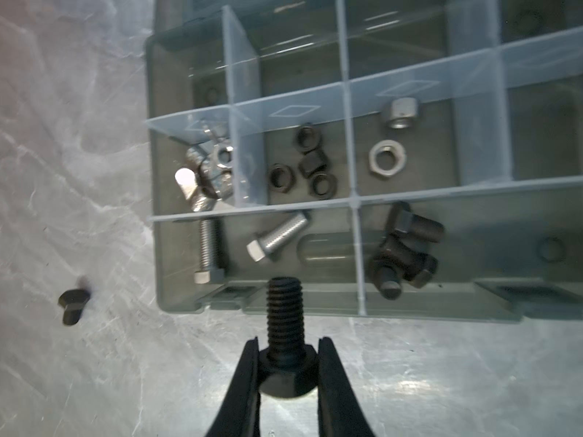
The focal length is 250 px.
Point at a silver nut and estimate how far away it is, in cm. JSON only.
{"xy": [398, 114], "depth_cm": 16.1}
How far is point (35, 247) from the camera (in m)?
0.291
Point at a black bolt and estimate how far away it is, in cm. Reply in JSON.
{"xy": [73, 299], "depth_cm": 25.1}
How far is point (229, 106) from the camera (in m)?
0.157
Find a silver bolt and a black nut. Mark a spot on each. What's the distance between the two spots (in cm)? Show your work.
Silver bolt: pixel (267, 243), depth ≈ 18.9 cm
Black nut: pixel (323, 179), depth ≈ 19.5 cm
Difference across the image ≈ 6.4 cm
Depth difference = 19.5 - 18.9 = 0.6 cm
Total distance = sqrt(difference across the image^2 + depth difference^2) = sqrt(6.4^2 + 0.6^2) = 6.4 cm
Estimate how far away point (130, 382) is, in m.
0.250
